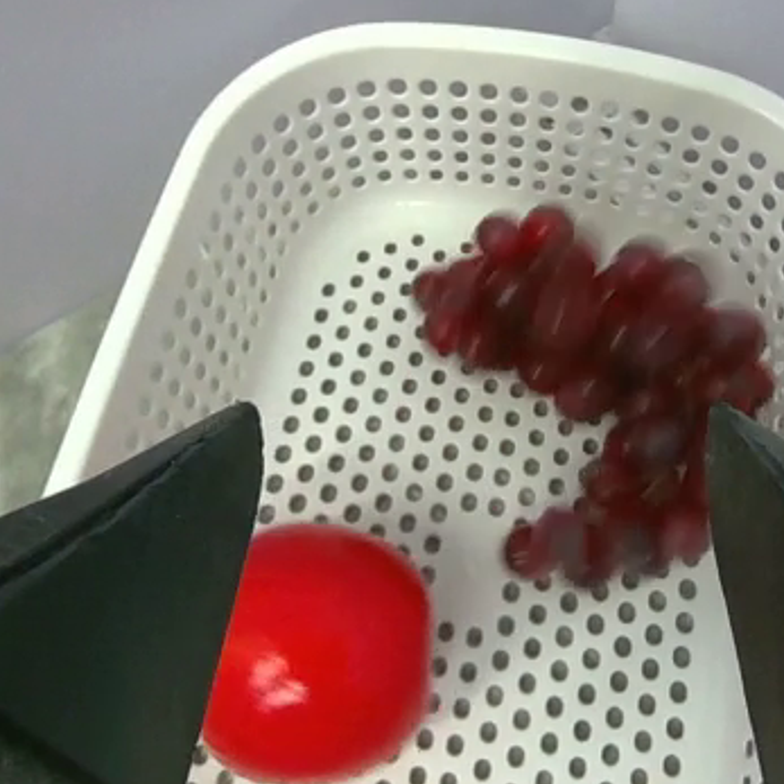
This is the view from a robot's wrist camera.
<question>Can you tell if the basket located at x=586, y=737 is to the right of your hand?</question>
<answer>yes</answer>
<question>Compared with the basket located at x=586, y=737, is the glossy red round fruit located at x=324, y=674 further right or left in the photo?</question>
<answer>left</answer>
